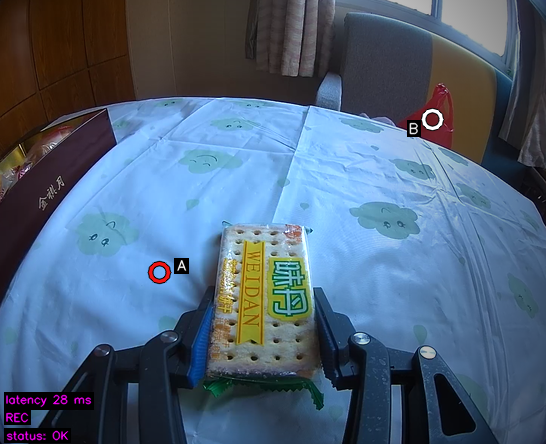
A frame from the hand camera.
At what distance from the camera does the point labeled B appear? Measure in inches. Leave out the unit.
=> 19
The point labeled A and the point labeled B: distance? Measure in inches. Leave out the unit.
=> 27
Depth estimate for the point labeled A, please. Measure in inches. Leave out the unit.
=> 5
